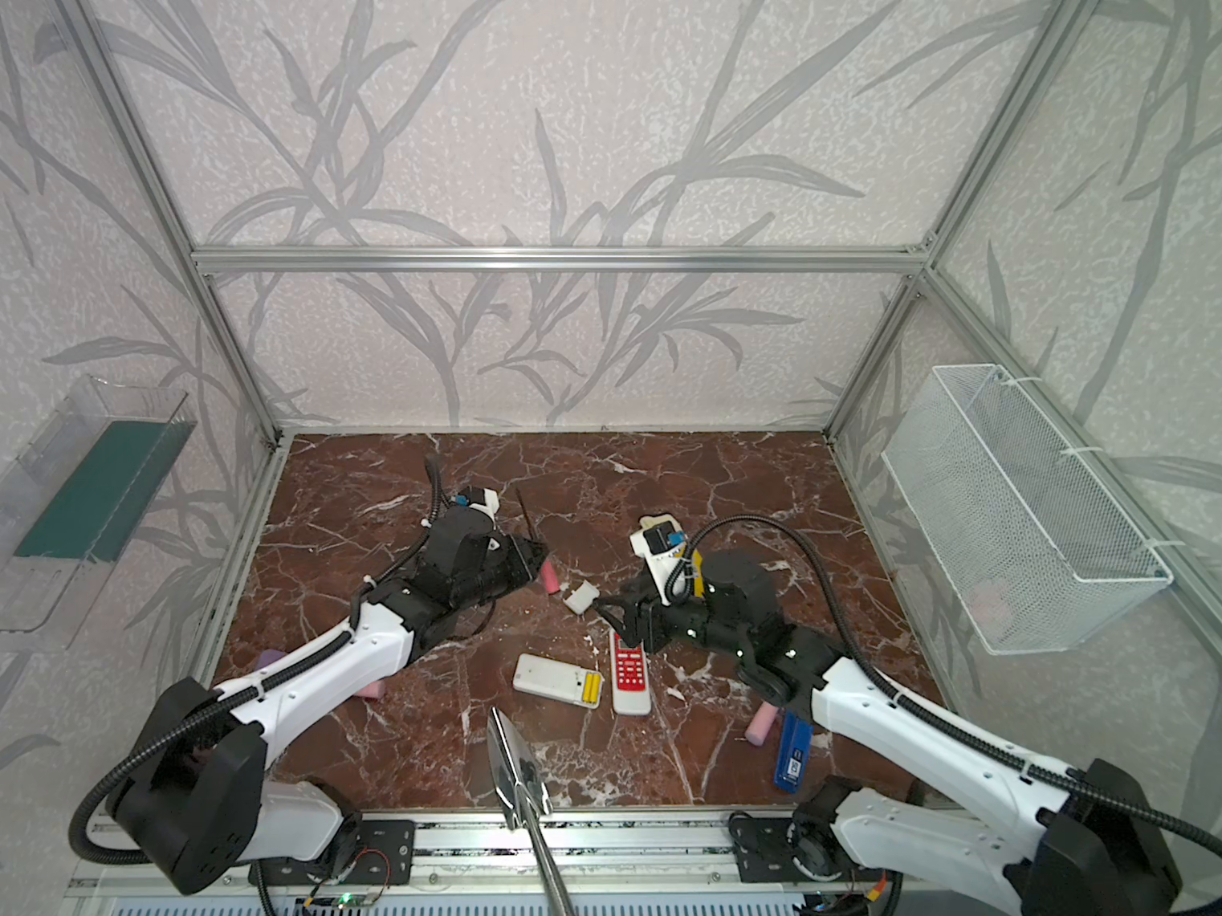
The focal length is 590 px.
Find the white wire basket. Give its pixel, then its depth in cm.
(1034, 547), 64.8 cm
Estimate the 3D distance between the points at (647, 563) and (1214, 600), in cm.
54.3
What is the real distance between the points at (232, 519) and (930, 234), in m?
1.324
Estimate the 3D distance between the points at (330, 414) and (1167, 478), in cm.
128.5
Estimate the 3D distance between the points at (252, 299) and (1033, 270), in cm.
120.3
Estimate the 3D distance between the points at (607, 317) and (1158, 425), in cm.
74.3
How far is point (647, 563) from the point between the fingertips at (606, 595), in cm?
10.7
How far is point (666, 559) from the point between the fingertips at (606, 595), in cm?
12.1
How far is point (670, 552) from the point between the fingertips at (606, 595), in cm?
13.3
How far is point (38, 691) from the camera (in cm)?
70.2
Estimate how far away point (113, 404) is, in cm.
81.2
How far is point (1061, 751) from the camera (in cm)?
76.1
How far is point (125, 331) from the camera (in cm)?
85.1
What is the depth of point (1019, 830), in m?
0.433
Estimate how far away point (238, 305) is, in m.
1.052
